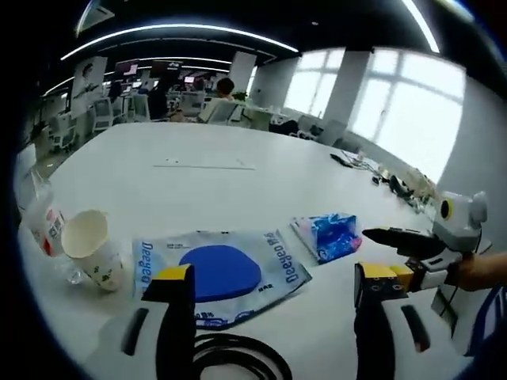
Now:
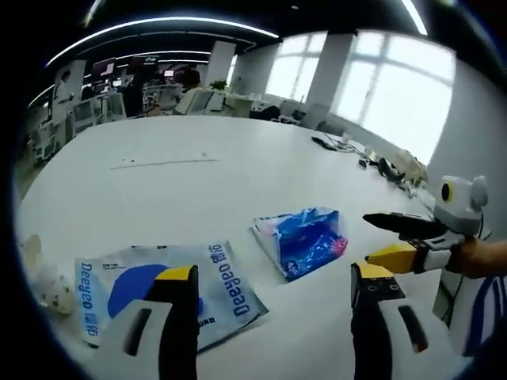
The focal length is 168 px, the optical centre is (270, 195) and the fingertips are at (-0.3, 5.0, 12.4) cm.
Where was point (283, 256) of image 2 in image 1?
[318, 244]
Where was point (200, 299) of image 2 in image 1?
[260, 271]
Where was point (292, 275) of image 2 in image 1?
[323, 260]
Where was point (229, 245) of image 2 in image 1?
[279, 233]
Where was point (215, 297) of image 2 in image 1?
[270, 270]
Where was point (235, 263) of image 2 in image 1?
[285, 246]
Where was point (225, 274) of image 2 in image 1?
[279, 252]
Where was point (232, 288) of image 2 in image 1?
[285, 262]
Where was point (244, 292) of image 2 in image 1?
[294, 265]
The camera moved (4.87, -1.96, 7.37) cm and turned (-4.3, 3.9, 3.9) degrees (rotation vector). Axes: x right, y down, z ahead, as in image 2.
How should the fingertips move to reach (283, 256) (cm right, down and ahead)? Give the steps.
Match in image 1: (318, 244)
Lens distortion: small
Without the rotation = (318, 244) rotated by (4.3, -3.9, -3.9) degrees = (308, 227)
Parallax in y = 227 - 256 = -29 px
Pixels from centre = 227 - 195 = 32 px
Depth = (focal length * move down - pixels from centre * move ahead) / parallax = (168 * (-1.96) - 32 * 7.37) / (-29) = (-329.28 - 235.84) / (-29) = -565.12 / (-29) = 19.5 cm
Right of the camera: about 1.6 cm
Down from the camera: about 7.4 cm
Offset = (right, down, depth) - fingertips = (1.6, 7.4, 19.5) - (-0.3, 5.0, 12.4) = (1.9, 2.4, 7.1) cm
Would the fingertips close on that exact spot? no
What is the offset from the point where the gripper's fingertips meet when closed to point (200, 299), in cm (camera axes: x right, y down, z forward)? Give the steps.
Match in image 1: (260, 271)
Lens distortion: too large to triangulate
Depth: about 13.5 cm
Right of the camera: about -7.0 cm
Down from the camera: about 10.5 cm
Offset = (right, down, depth) - fingertips = (-7.0, 10.5, 13.5) - (-0.3, 5.0, 12.4) = (-6.7, 5.5, 1.1) cm
Would the fingertips close on that exact spot? no
